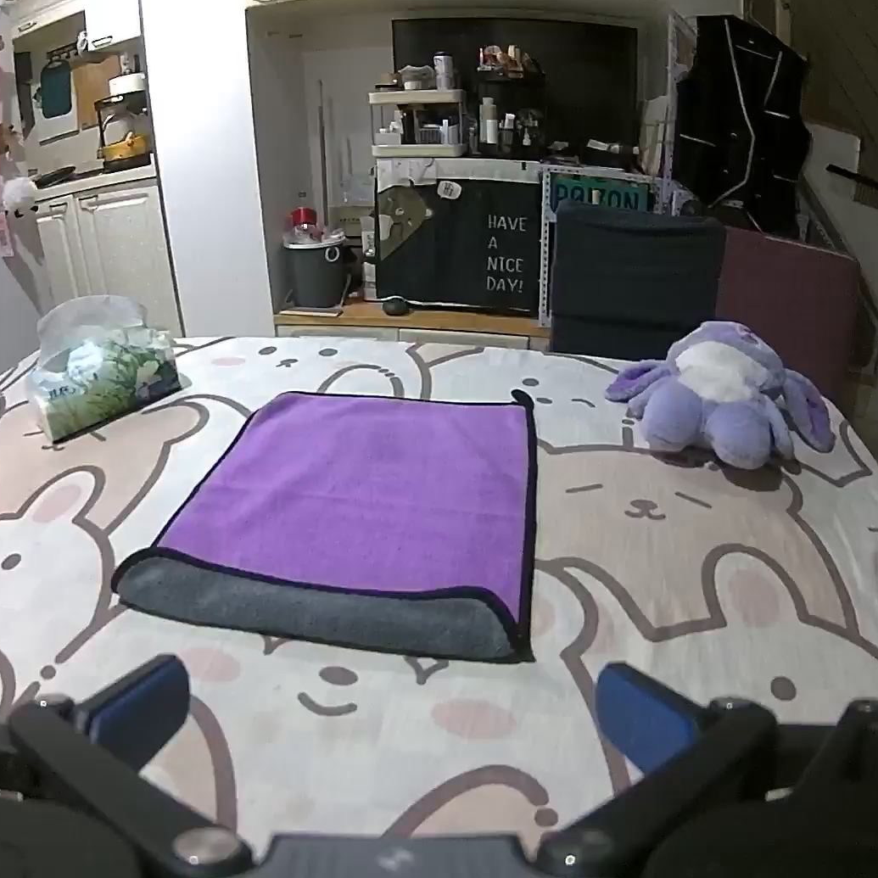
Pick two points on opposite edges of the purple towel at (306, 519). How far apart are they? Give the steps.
Actual size ~ 30.0 cm
Endpoints: (176, 514), (533, 528)
Apparent size = sqrt((533 - 176)**2 + (528 - 514)**2) = 357 px
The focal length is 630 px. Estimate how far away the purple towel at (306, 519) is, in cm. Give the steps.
Depth = focal length * actual size / apparent size = 630 * 30.0 / 357 = 52.9 cm
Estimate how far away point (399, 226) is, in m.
2.181
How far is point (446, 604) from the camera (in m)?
0.415
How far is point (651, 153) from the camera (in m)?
1.859
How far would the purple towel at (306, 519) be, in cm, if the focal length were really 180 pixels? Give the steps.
Depth = focal length * actual size / apparent size = 180 * 30.0 / 357 = 15.1 cm
